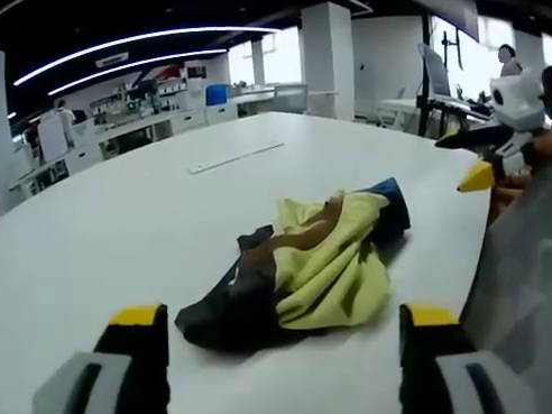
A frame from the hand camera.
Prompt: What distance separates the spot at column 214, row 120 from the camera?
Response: 248 centimeters

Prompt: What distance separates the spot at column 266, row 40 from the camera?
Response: 559 centimeters

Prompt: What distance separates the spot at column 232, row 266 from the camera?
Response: 27 centimeters

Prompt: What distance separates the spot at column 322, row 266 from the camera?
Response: 20 centimeters

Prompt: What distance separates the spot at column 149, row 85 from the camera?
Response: 479 centimeters

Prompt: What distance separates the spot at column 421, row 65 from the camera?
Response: 354 centimeters

